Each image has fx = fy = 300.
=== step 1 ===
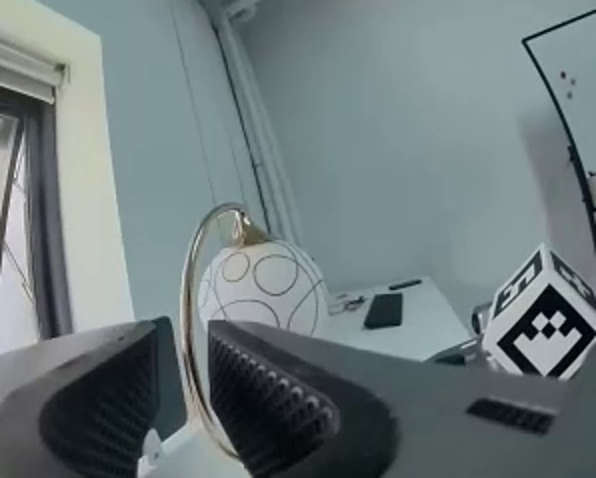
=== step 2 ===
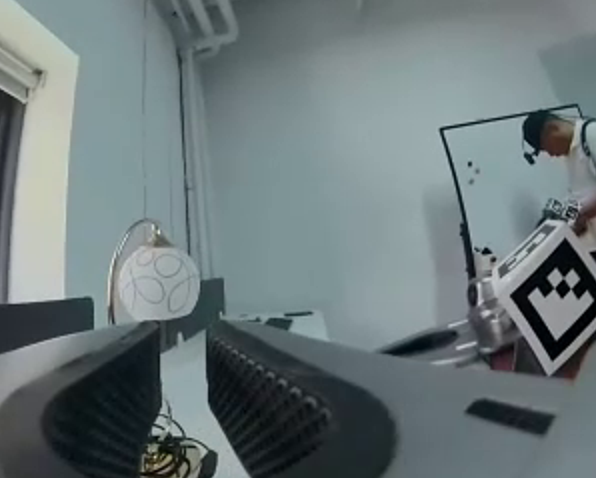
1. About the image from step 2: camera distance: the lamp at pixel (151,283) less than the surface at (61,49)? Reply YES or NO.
YES
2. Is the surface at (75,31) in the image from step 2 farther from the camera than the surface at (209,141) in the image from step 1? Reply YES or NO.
NO
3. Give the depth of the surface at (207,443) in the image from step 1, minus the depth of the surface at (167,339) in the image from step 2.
-51.6 cm
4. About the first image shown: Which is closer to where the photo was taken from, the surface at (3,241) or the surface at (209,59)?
the surface at (3,241)
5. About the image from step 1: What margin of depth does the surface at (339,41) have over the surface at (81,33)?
127.5 cm
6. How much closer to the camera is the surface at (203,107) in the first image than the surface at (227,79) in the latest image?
93.2 cm
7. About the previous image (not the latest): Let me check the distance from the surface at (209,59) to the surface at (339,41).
92.3 cm
